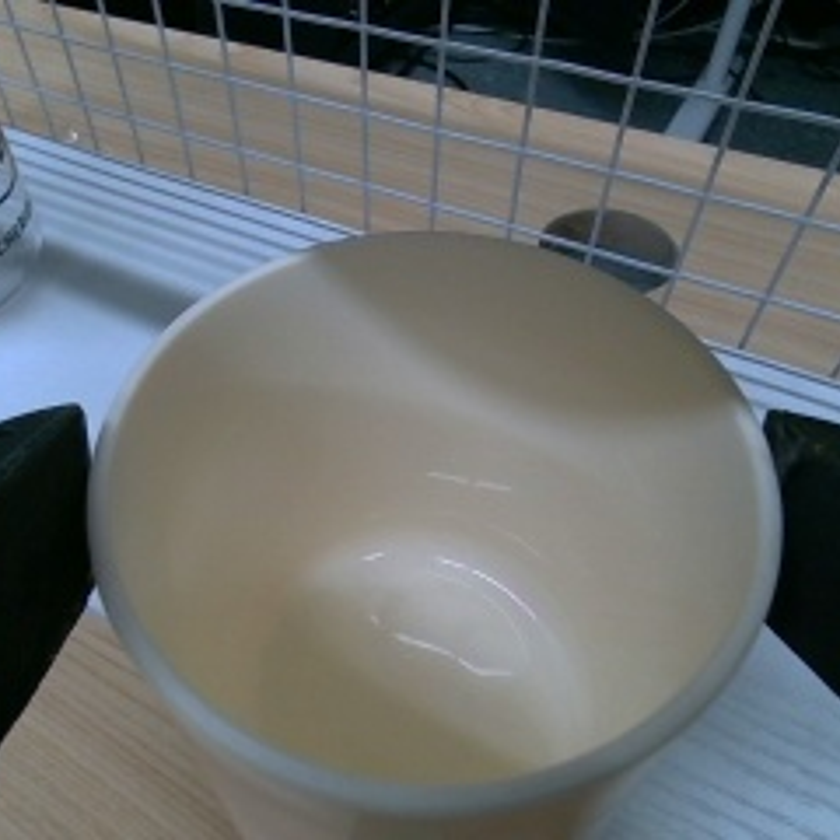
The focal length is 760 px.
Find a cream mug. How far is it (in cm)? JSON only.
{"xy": [435, 498], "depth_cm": 14.2}
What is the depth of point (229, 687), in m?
0.121
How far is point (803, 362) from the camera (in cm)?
23.6
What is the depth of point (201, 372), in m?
0.100
